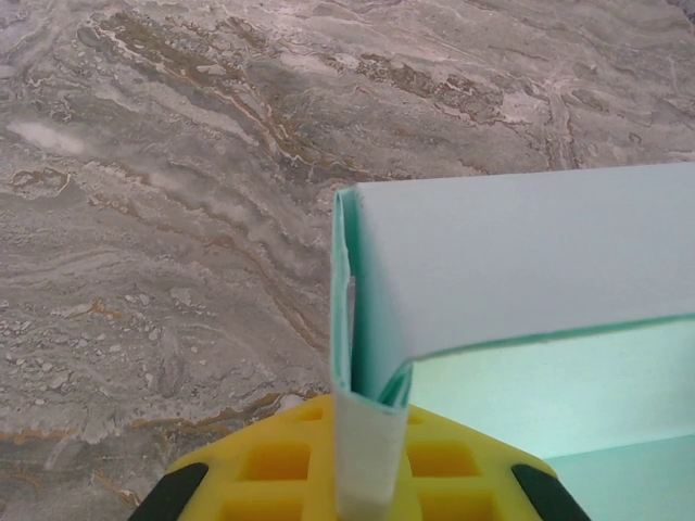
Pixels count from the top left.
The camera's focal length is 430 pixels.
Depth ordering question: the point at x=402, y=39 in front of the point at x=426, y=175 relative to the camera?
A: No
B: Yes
A: No
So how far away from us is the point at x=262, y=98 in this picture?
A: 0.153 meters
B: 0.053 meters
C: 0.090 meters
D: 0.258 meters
D: 0.258 meters
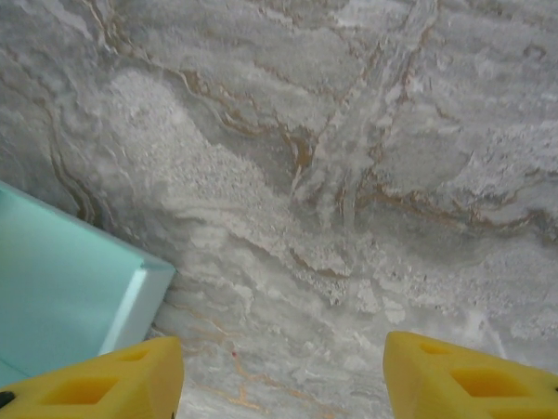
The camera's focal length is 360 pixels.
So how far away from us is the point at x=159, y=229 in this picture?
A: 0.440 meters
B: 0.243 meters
B: 0.243 meters
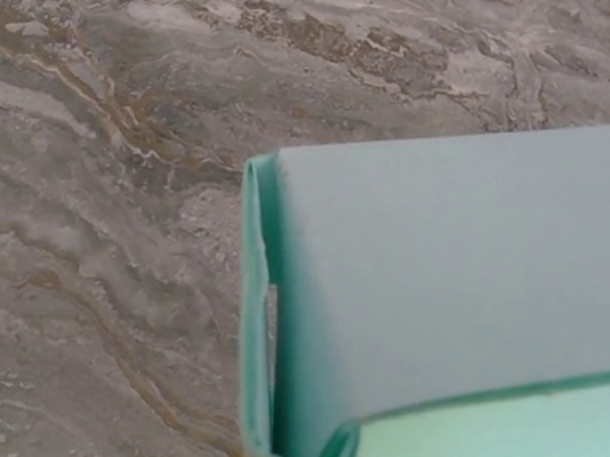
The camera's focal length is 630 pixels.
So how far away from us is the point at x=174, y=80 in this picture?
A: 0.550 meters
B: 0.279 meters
B: 0.279 meters
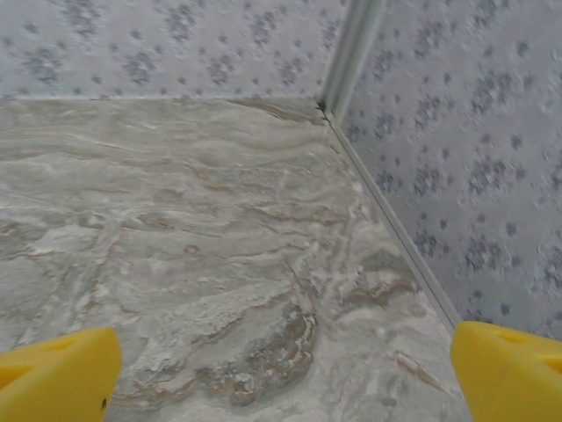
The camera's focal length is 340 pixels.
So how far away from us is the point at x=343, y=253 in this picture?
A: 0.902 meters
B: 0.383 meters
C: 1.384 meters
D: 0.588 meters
B: 0.383 meters
